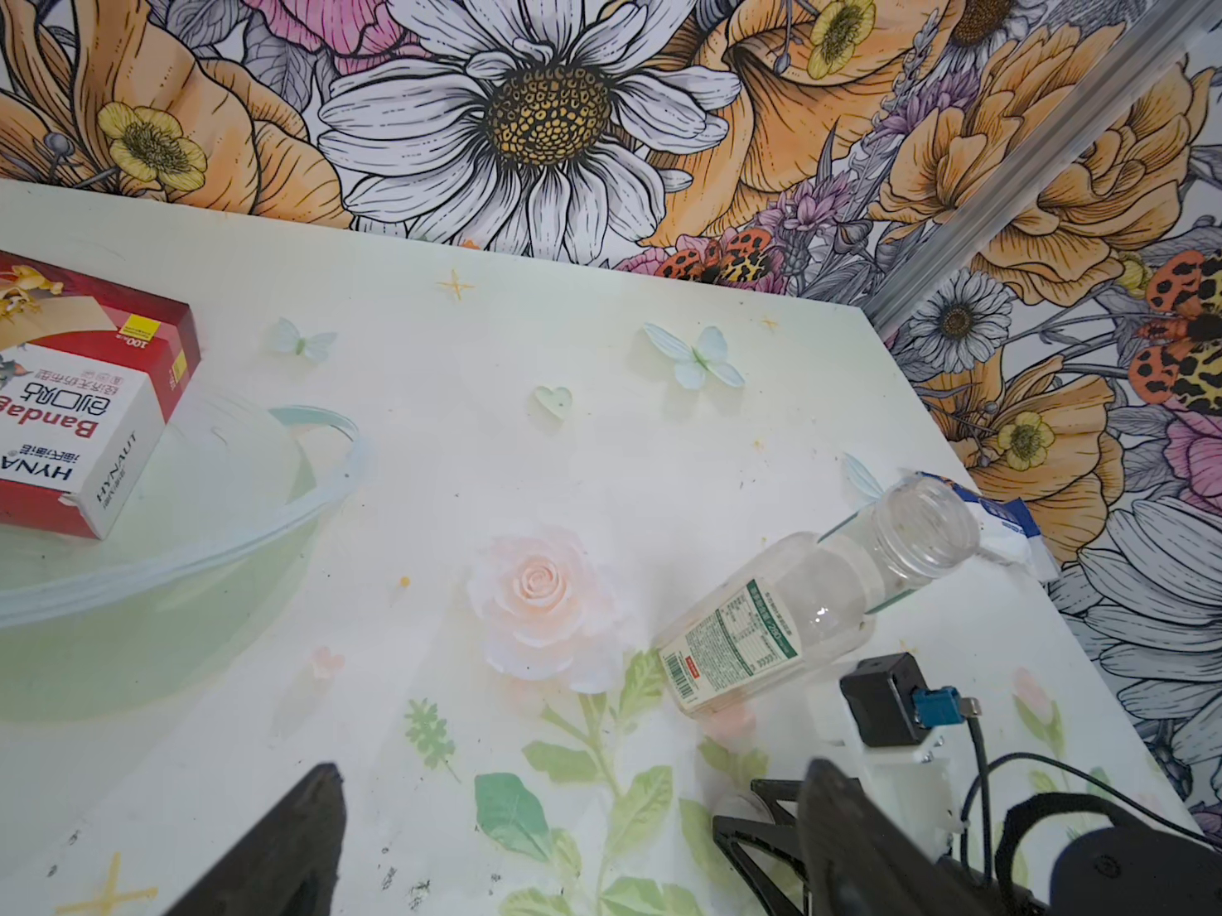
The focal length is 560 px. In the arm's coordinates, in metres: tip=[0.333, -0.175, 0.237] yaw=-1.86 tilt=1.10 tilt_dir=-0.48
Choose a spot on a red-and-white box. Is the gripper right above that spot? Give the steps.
Red-and-white box: at (0, 388)
Spot straight below the gripper: (411, 854)
Gap right in the image ≈ -0.232 m
Gap up in the image ≈ 0.177 m
Image right, in the arm's axes = (cos(yaw), sin(yaw)) = (cos(-1.86), sin(-1.86)) = (-0.285, -0.958)
Image up, in the arm's axes = (-sin(yaw), cos(yaw)) = (0.958, -0.285)
Move = gap right * image right + gap up * image up = -0.232 * (-0.285, -0.958) + 0.177 * (0.958, -0.285) = (0.236, 0.172) m
Target = tip + move = (0.333, -0.175) + (0.236, 0.172) = (0.569, -0.003) m
Distance to move = sqrt(0.236^2 + 0.172^2) = 0.292 m
Lined up (within 0.02 m)? 0.292 >= 0.02, so no
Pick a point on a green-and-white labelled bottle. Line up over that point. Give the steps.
Green-and-white labelled bottle: at (772, 619)
Spot straight below the gripper: (411, 854)
Gap right in the image ≈ 0.151 m
Gap up in the image ≈ 0.093 m
Image right, in the arm's axes = (cos(yaw), sin(yaw)) = (cos(-1.86), sin(-1.86)) = (-0.285, -0.958)
Image up, in the arm's axes = (-sin(yaw), cos(yaw)) = (0.958, -0.285)
Move = gap right * image right + gap up * image up = 0.151 * (-0.285, -0.958) + 0.093 * (0.958, -0.285) = (0.046, -0.171) m
Target = tip + move = (0.333, -0.175) + (0.046, -0.171) = (0.379, -0.346) m
Distance to move = sqrt(0.046^2 + (-0.171)^2) = 0.177 m
Lined up before moving (within 0.02 m)? 0.177 >= 0.02, so no
